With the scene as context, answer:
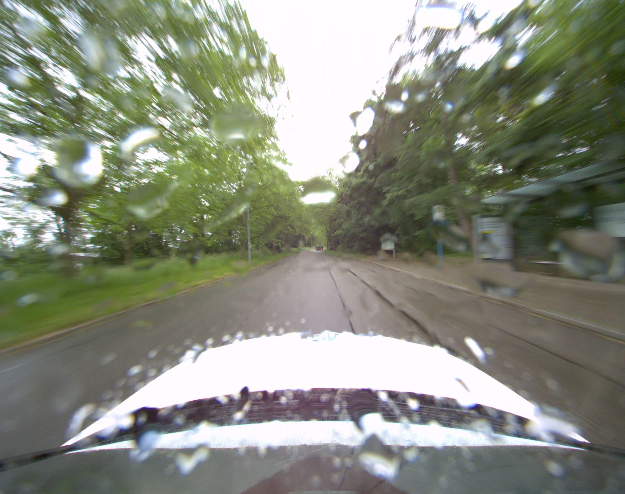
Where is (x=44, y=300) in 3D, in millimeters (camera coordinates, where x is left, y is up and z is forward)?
(7464, -1486, 6413)

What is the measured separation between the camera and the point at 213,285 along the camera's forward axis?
400 inches

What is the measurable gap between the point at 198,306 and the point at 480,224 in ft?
35.4

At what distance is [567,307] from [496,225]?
19.0 ft

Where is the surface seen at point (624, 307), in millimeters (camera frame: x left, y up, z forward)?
(-5797, -1158, 4403)

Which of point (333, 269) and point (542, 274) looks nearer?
point (542, 274)

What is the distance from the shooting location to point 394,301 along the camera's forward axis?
21.1 ft

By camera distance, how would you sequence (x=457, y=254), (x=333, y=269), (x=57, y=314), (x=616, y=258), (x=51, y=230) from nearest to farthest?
(x=57, y=314)
(x=616, y=258)
(x=457, y=254)
(x=333, y=269)
(x=51, y=230)

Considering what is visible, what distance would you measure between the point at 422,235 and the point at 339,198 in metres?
21.9

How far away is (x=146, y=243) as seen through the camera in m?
36.8

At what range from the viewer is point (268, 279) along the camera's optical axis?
1151 cm

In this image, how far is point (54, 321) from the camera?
4835 mm

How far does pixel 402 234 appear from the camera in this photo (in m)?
19.7

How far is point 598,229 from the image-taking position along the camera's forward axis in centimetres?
665

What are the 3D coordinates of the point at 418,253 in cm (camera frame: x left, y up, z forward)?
(-764, -62, 1761)

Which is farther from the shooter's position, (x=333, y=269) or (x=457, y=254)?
(x=333, y=269)

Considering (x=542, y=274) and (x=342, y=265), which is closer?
(x=542, y=274)

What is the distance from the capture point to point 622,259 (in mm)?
6576

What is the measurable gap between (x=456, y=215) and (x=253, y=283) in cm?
1135

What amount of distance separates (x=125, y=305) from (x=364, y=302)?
6459 millimetres

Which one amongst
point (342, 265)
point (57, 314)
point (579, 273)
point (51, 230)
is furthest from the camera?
point (51, 230)

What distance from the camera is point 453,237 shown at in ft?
45.2

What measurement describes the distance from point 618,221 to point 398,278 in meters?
6.37
